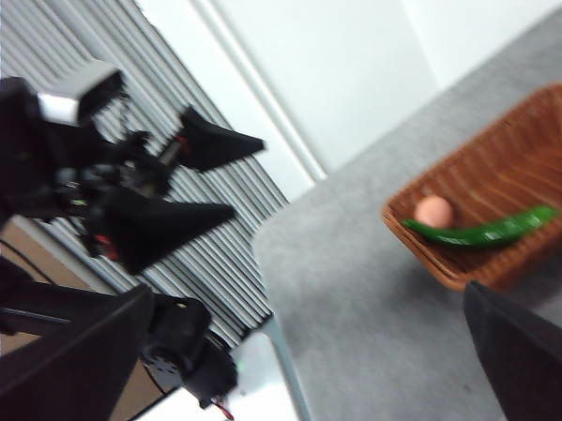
- remaining stroke from the fingertips to the green pepper at pixel (505, 231) (cm): 29.3
- left/right shift for the green pepper at pixel (505, 231) (cm; positive means right): +20.5
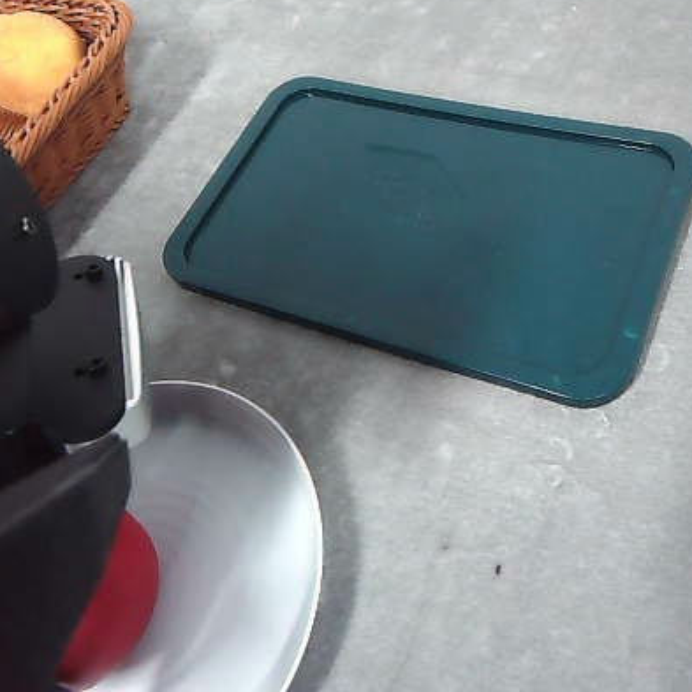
- remaining stroke from the fingertips to the dark green tray at pixel (479, 242) (cm): 28.6
- left/right shift for the dark green tray at pixel (479, 242) (cm; count right as positive): +3.0
